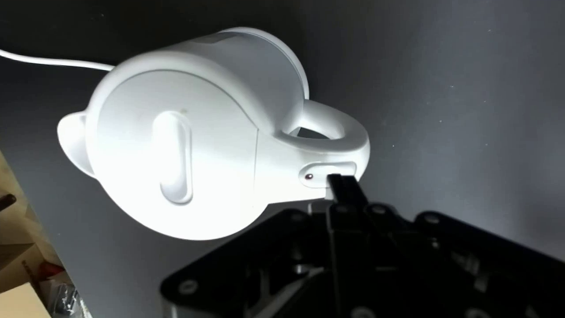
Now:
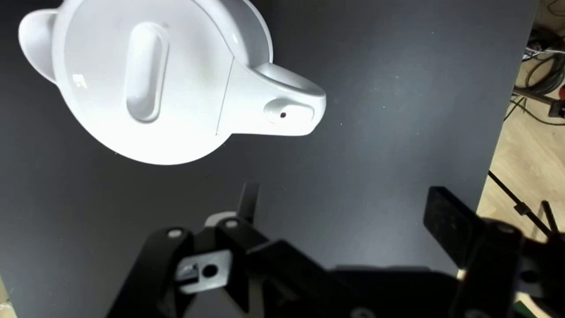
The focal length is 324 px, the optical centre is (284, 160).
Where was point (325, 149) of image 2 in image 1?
[378, 174]
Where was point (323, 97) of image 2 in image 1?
[365, 145]
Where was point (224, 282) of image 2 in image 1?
on the gripper
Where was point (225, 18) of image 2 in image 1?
[243, 91]
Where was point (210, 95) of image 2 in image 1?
[240, 170]
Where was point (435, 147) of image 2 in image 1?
[510, 156]
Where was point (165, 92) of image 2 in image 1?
[195, 174]
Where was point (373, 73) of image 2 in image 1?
[421, 87]
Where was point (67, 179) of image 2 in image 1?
[133, 230]
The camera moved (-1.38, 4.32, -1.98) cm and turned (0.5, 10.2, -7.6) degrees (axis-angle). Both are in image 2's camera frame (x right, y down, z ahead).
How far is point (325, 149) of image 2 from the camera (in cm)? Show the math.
In image 1: (378, 174)
Lens distortion: small
With the camera's turn undone = (378, 174) rotated by (-0.5, -10.2, 7.6) degrees = (315, 184)
Parallax in y = 184 - 149 = 35 px
Pixels from centre = 184 - 160 = 24 px
Depth = (focal length * move down - pixels from centre * move ahead) / parallax = (324 * 4.32 - 24 * (-1.98)) / 35 = (1399.68 - (-47.52)) / 35 = 1447.2 / 35 = 41.3 cm
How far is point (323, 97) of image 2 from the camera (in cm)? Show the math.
In image 1: (365, 145)
Lens distortion: small
With the camera's turn undone = (365, 145) rotated by (-0.5, -10.2, 7.6) degrees = (307, 155)
Parallax in y = 155 - 97 = 58 px
Pixels from centre = 155 - 160 = -5 px
Depth = (focal length * move down - pixels from centre * move ahead) / parallax = (324 * 4.32 - (-5) * (-1.98)) / 58 = (1399.68 - 9.9) / 58 = 1389.78 / 58 = 24.0 cm
